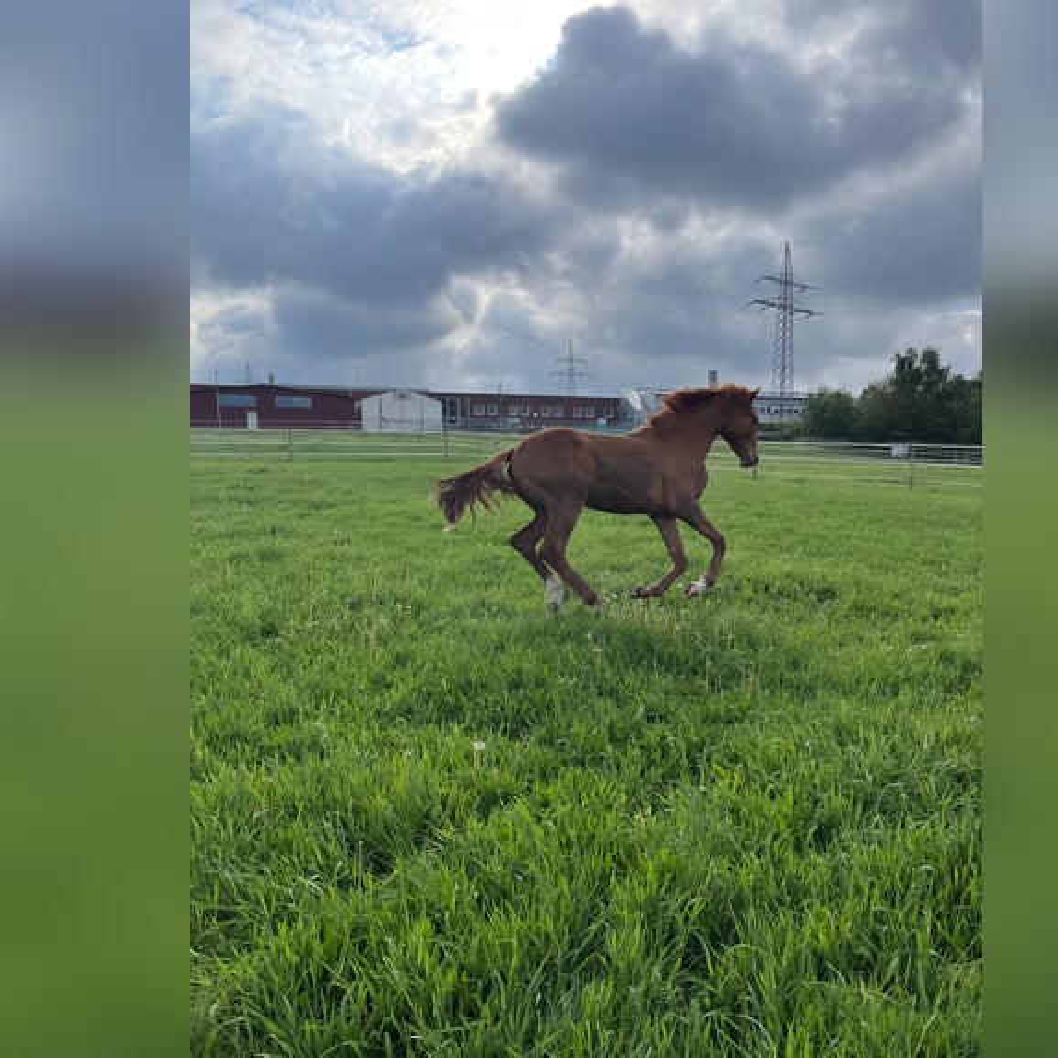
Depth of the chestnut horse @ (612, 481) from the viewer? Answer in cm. roughly 493.0 cm
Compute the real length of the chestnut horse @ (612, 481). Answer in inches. roughly 72.8 in
